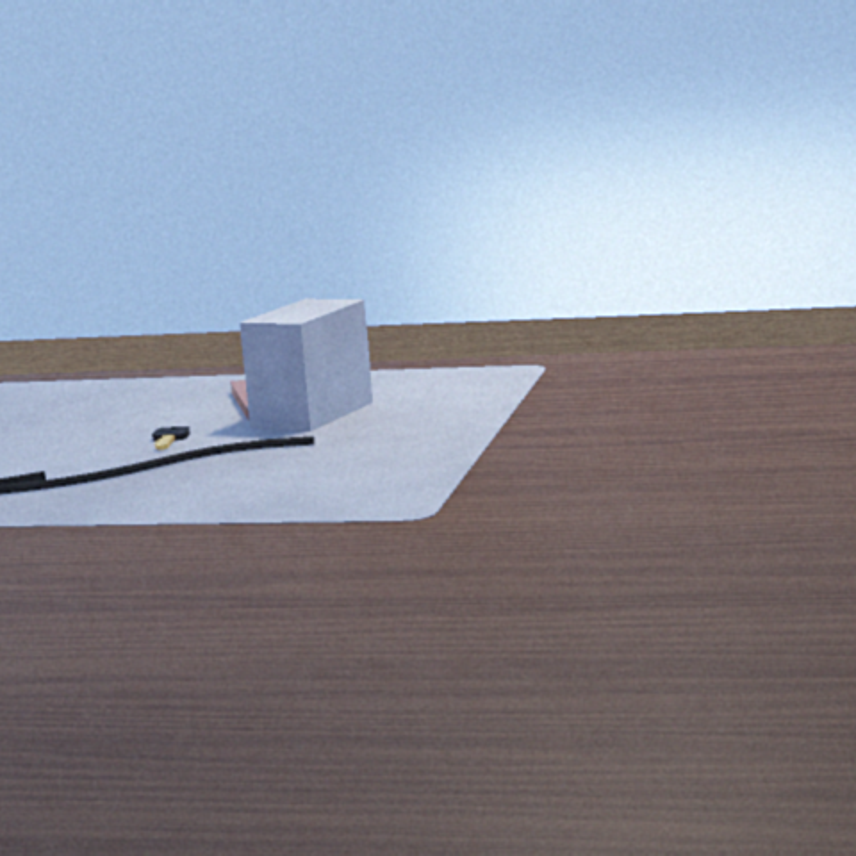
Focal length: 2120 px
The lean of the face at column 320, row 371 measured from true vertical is 0°.
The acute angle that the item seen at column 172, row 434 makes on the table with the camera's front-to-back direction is 6°.
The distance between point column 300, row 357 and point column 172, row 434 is 0.079m.
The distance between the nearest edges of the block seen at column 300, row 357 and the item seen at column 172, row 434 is 0.031m.
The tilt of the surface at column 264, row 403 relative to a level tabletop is 90°.
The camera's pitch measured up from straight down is 77°.
